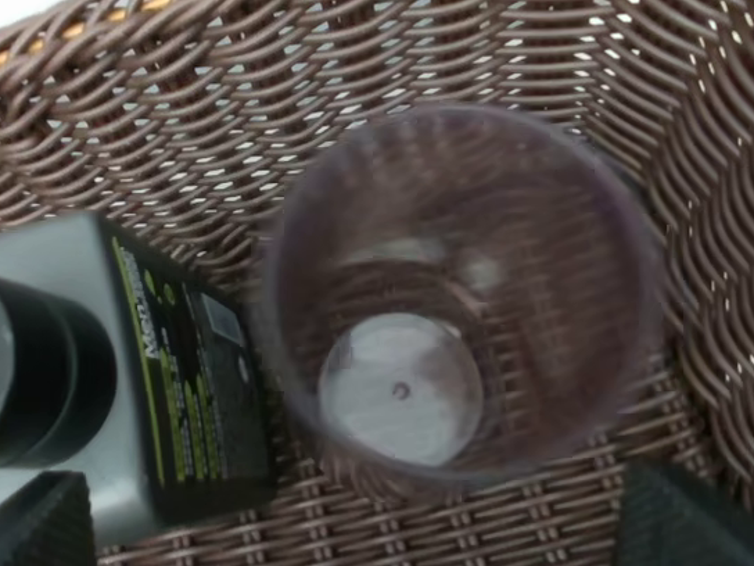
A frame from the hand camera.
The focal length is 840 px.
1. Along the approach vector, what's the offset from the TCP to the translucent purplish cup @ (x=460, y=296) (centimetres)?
About 12.9 centimetres.
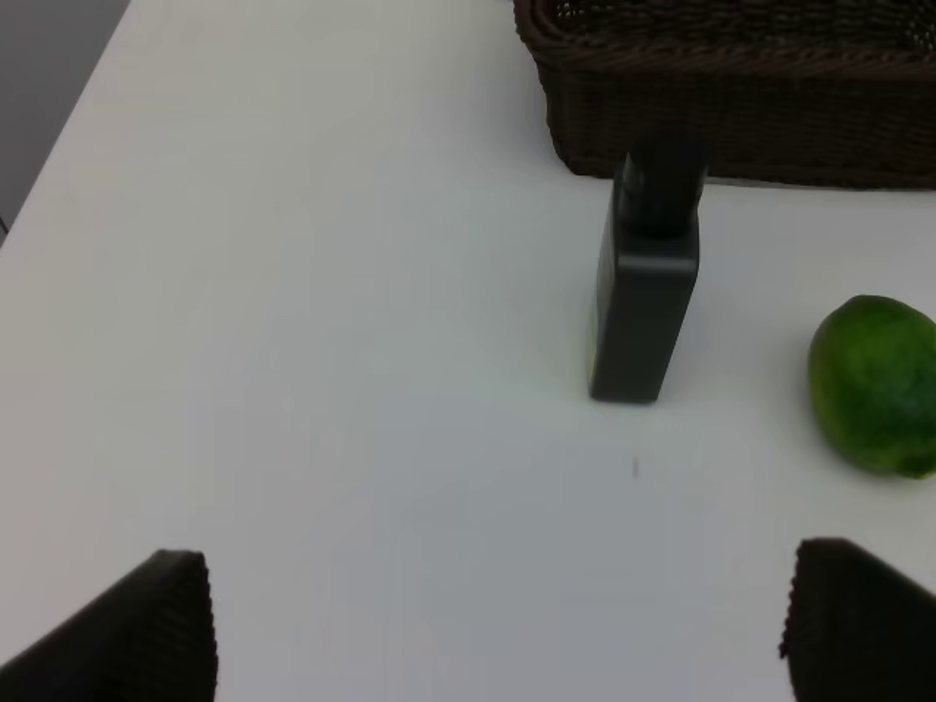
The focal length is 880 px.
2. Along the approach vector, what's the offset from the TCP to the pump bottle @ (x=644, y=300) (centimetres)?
About 23.8 centimetres.
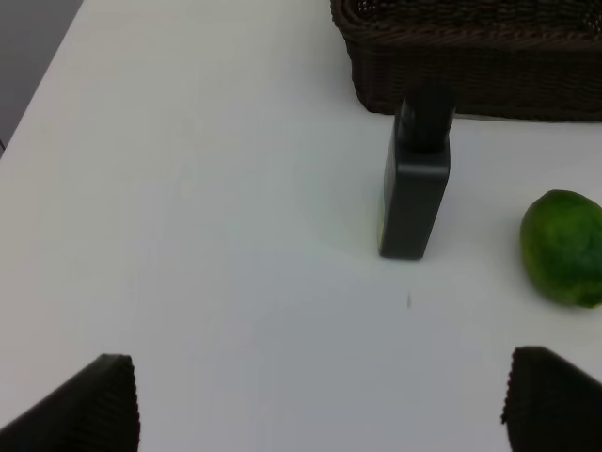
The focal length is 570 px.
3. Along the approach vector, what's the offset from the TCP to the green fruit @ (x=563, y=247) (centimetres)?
About 24.3 centimetres.
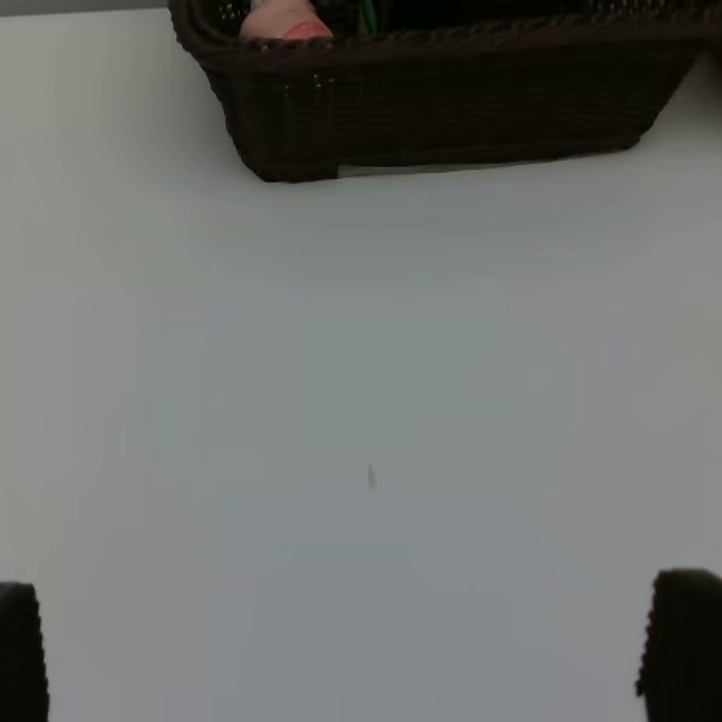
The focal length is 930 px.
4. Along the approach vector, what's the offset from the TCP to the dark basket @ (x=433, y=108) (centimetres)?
About 40.1 centimetres.
